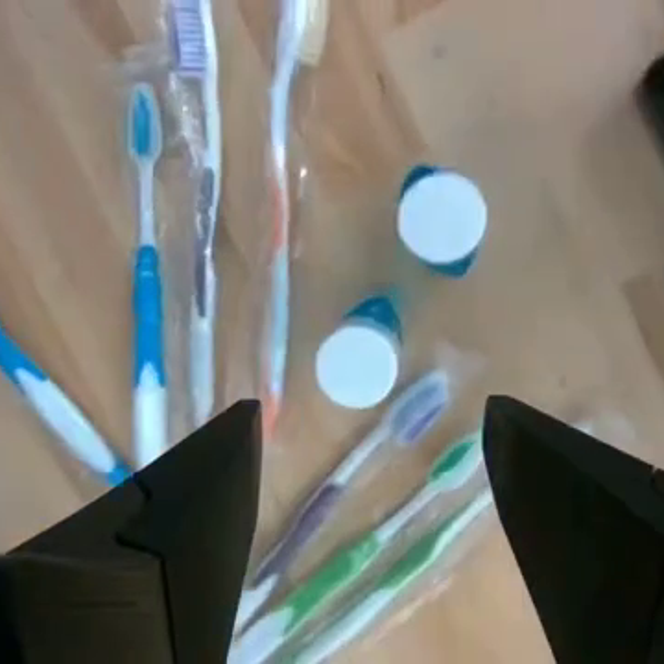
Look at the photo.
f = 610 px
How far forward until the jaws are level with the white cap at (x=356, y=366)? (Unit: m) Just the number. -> 0.054
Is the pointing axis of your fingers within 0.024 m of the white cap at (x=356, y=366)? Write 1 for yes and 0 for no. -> 1
